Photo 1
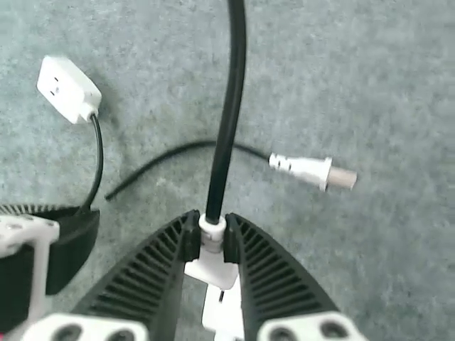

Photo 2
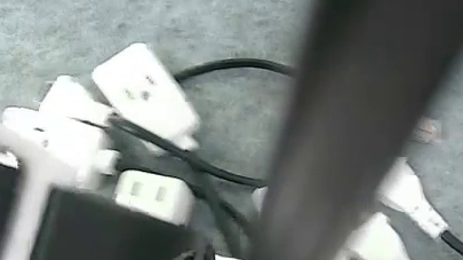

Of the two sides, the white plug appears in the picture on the left.
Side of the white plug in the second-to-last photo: left.
